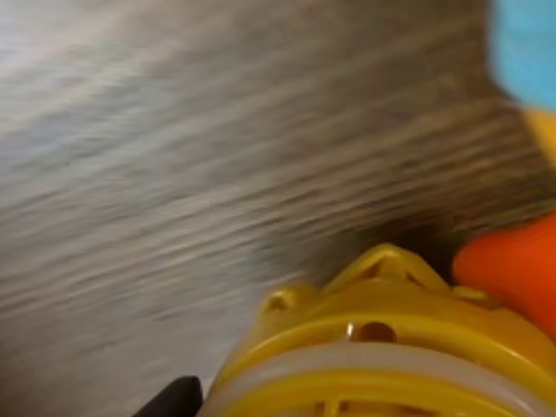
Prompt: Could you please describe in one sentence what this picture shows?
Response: A blurry close-up shows a yellow plastic object with openings and a whitish band on a wood-grain surface, with parts of orange and light blue items at the right edge.

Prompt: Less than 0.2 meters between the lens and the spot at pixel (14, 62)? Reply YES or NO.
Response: YES

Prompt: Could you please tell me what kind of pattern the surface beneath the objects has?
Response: Streaky wood grain

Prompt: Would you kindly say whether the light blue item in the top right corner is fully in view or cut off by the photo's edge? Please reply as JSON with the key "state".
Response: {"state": "cut off"}

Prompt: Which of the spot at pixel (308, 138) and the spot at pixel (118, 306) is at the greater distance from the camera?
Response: The spot at pixel (118, 306)

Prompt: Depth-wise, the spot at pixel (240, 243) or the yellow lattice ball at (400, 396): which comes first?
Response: The yellow lattice ball at (400, 396)

